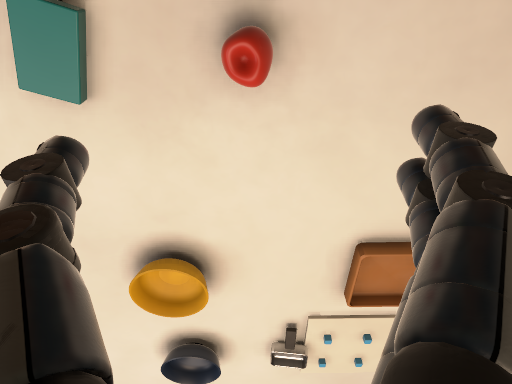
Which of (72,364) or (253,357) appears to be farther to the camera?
(253,357)

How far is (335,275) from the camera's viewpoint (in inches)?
20.27

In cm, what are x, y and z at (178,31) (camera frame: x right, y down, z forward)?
(-7.5, -15.6, 29.9)

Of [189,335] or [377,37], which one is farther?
[189,335]

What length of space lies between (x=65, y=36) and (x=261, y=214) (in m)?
0.296

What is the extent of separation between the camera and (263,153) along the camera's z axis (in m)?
0.378

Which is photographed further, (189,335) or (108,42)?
(189,335)

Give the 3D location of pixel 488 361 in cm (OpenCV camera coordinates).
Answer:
(3.0, 2.2, 4.0)

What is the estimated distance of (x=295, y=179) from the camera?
1.316ft

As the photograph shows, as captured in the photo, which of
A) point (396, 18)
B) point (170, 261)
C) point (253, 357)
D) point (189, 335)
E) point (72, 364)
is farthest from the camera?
point (253, 357)

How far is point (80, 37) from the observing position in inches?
11.37

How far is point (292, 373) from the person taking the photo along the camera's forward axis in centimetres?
72.2

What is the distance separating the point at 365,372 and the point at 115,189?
2.265 ft

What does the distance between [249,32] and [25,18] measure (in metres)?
0.202

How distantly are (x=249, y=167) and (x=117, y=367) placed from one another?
2.002ft

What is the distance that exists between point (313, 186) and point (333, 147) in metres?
0.060

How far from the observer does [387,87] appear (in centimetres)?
33.2

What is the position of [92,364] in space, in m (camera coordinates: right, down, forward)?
(-0.029, 0.030, 0.054)

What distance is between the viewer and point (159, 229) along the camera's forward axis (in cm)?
45.1

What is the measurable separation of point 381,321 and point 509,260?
2.003 feet

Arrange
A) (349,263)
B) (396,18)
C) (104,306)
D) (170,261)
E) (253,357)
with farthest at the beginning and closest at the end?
(253,357) > (104,306) > (349,263) > (170,261) > (396,18)

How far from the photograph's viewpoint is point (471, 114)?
351 mm

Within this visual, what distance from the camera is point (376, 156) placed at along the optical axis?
38.2 cm
